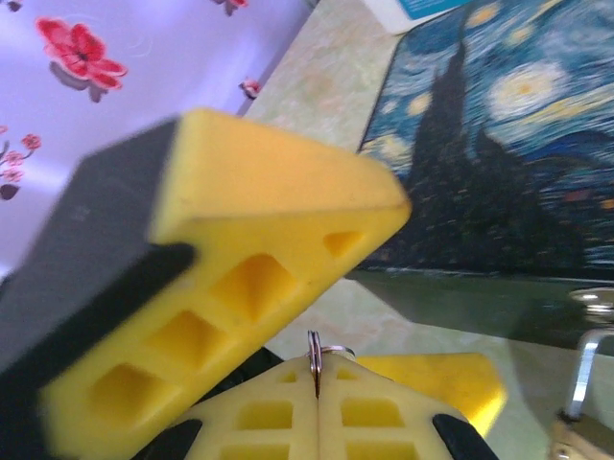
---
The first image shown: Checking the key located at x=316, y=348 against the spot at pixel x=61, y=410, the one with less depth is the spot at pixel x=61, y=410.
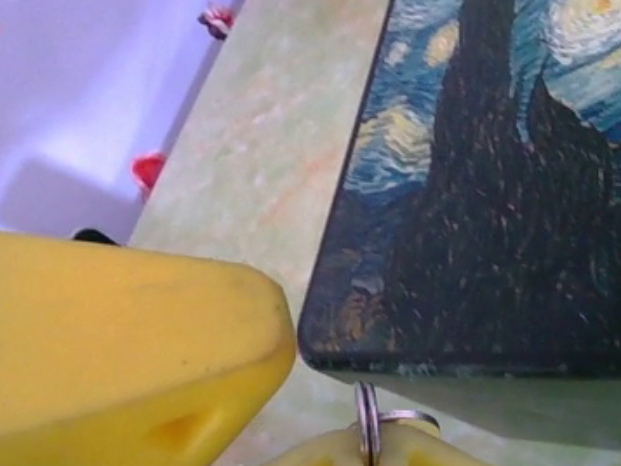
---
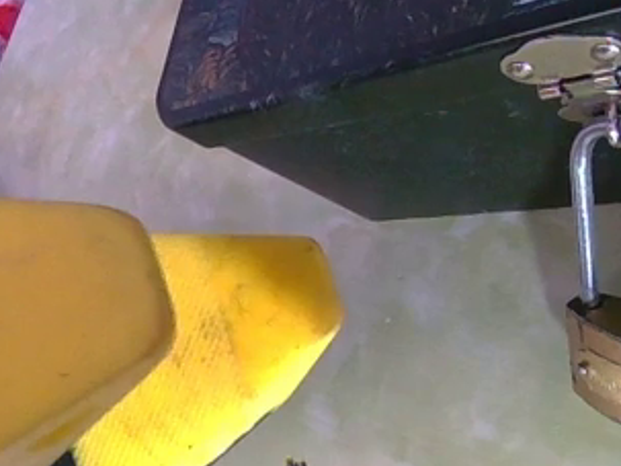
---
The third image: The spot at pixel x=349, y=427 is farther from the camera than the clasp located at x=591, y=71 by one hundred ten millimetres.
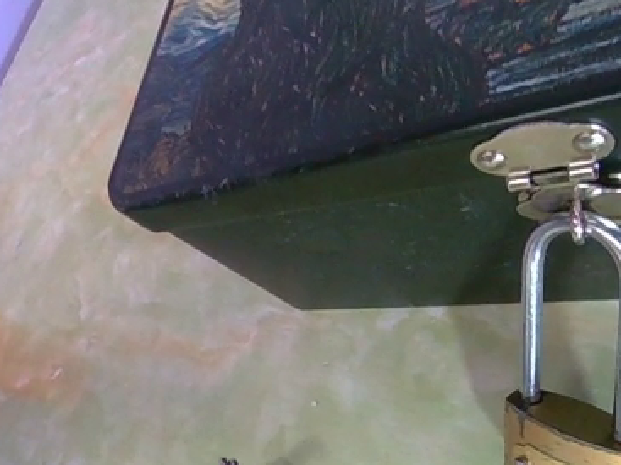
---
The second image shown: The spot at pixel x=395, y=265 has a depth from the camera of one hundred seventy-four millimetres.
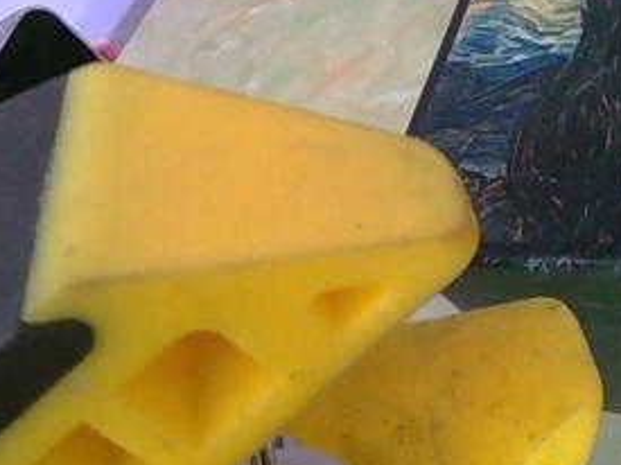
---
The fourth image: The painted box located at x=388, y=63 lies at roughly one hundred forty millimetres from the camera.
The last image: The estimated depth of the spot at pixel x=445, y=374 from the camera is one hundred six millimetres.
